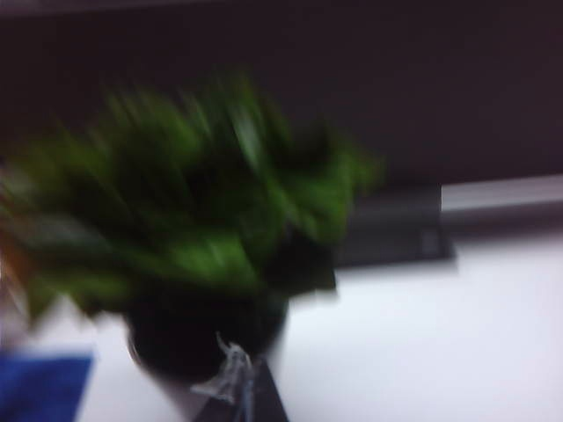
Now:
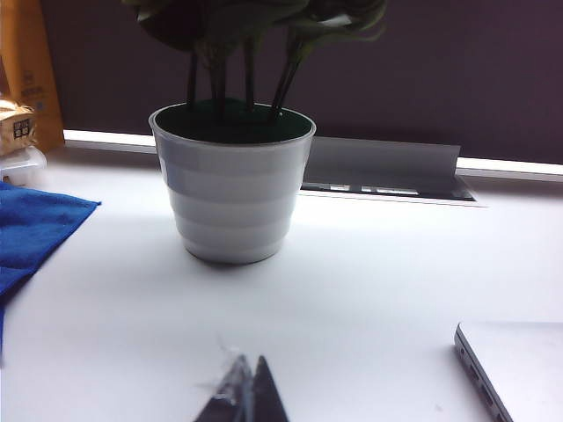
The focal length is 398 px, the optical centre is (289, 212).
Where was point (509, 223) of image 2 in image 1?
[491, 298]
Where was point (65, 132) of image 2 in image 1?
hidden
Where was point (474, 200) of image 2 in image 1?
[457, 261]
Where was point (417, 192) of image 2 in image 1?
[400, 261]
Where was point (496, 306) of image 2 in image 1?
out of view
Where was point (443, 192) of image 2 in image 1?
[426, 253]
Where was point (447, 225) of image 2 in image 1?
[430, 314]
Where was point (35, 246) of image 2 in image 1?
out of view
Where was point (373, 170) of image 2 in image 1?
[355, 229]
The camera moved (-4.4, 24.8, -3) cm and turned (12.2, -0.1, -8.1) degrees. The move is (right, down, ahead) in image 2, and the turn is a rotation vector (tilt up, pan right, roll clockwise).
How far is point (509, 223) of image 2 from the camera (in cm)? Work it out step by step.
Same point in image 1: (491, 298)
Lens distortion: small
Corrected for the turn = (491, 298) rotated by (-12.2, 0.1, 8.1) degrees = (487, 423)
Disparity in y = 423 - 223 = 200 px
Pixels from centre = 423 - 212 = 211 px
Depth = (focal length * move down - pixels from centre * move ahead) / disparity = (398 * 24.8 - 211 * (-3)) / 200 = (9870.4 - (-633)) / 200 = 10503.4 / 200 = 52.5 cm
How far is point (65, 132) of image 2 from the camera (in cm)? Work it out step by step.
Same point in image 1: hidden, so can't triangulate
Estimated depth ≈ 68.1 cm
